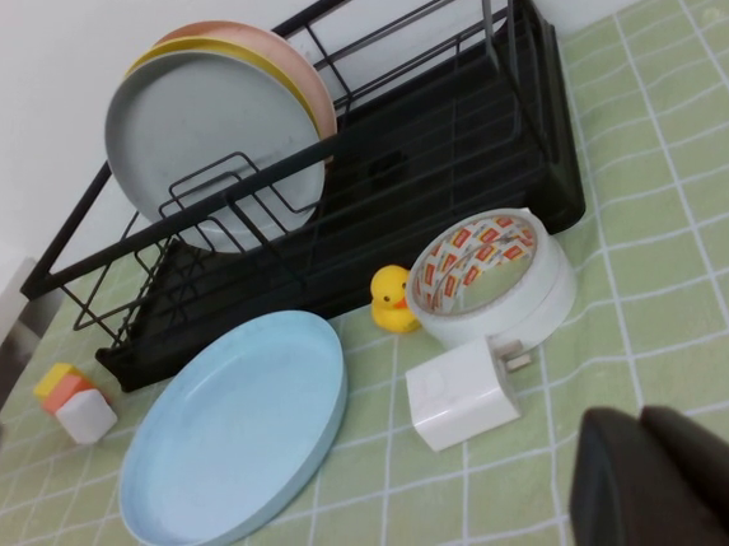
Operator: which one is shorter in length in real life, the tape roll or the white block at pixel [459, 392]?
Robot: the white block
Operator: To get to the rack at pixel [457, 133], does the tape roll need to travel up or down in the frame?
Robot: up
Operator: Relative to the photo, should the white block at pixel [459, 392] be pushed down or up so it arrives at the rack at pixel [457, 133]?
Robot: up
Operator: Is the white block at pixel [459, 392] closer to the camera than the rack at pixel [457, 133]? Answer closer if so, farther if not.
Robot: closer
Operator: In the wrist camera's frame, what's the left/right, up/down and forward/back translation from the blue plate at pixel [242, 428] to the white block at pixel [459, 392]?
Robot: 5.0 inches right, 1.7 inches up, 4.2 inches back
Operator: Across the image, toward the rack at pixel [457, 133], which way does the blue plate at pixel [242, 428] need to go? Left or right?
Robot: right
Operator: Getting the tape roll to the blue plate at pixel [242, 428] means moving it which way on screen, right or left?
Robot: left
